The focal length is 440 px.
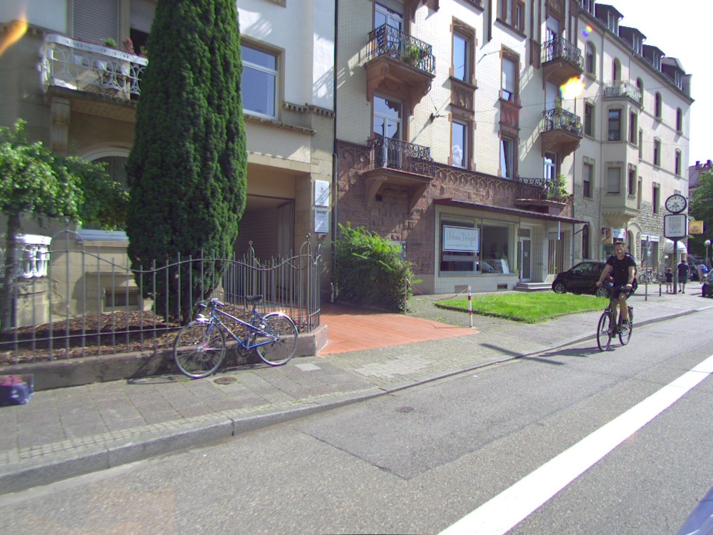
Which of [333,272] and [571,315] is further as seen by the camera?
[333,272]

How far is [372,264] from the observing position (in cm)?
1221

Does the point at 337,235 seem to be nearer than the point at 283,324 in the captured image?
No

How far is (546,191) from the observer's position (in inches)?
819

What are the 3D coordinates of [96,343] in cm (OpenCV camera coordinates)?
(-320, 90, 560)

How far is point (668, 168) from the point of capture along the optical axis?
33.2m

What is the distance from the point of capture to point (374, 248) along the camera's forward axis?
12.4m

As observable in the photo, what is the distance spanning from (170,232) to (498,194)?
16621mm

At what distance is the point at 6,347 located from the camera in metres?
5.39

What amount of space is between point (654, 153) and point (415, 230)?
1000 inches

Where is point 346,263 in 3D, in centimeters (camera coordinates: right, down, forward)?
(-31, -11, 1352)

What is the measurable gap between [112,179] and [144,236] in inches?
58.6

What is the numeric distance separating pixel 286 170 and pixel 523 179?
12.2 m

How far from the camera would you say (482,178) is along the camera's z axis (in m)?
19.0

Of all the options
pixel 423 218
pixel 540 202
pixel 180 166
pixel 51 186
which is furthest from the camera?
pixel 540 202

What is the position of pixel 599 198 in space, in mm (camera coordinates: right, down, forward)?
(14575, -3982, 25967)

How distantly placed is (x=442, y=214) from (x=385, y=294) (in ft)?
24.5

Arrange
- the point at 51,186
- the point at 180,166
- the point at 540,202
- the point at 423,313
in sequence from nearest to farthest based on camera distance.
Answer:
the point at 51,186, the point at 180,166, the point at 423,313, the point at 540,202

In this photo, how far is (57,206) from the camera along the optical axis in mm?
5407

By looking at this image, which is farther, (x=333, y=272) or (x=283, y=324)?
(x=333, y=272)

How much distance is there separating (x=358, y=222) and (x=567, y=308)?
692 centimetres

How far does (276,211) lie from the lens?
1574cm

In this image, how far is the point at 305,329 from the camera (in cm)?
686
